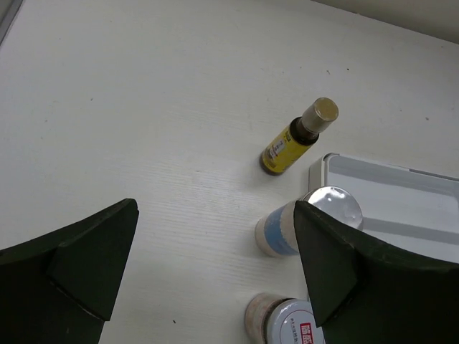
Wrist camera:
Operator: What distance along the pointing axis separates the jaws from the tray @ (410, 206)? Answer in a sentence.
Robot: Measured along the approach axis, the fingertips are short of the tray by 160 millimetres.
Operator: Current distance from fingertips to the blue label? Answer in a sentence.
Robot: The gap from the gripper tips to the blue label is around 183 millimetres.
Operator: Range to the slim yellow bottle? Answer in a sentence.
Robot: The slim yellow bottle appears at a camera distance of 315 millimetres.
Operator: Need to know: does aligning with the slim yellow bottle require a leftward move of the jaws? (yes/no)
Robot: No
